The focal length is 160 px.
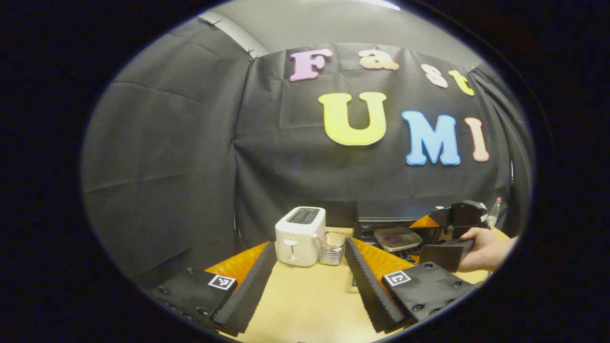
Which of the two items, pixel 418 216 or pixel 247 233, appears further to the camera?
pixel 247 233

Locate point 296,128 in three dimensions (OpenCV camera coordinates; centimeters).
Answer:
(-4.8, -28.2, 79.2)

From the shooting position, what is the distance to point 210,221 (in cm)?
61.0

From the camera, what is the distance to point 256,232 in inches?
35.05

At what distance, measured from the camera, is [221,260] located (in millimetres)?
608

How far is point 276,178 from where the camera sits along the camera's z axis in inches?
33.17

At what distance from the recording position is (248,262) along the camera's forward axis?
0.318 ft

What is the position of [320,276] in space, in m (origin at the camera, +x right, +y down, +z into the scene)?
(0.047, 0.371, 0.384)

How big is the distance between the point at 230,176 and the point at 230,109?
464 millimetres

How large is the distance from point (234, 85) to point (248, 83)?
138 millimetres

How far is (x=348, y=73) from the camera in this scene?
70.5 centimetres

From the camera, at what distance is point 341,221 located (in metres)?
0.77

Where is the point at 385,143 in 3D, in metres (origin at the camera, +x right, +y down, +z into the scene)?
(0.400, -0.175, 0.671)

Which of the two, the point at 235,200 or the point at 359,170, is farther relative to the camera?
the point at 235,200

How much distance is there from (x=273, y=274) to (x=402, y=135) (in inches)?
34.94

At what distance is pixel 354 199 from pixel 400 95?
2.370ft

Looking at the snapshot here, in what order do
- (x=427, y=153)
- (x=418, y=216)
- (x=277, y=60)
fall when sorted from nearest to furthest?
(x=418, y=216), (x=427, y=153), (x=277, y=60)

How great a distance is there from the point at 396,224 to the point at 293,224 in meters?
0.31

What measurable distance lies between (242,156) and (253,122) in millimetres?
253

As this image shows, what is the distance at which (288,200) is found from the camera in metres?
0.84

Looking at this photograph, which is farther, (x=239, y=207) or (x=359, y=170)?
(x=239, y=207)

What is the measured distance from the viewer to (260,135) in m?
0.84

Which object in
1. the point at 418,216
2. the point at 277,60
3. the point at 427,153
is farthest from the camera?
the point at 277,60
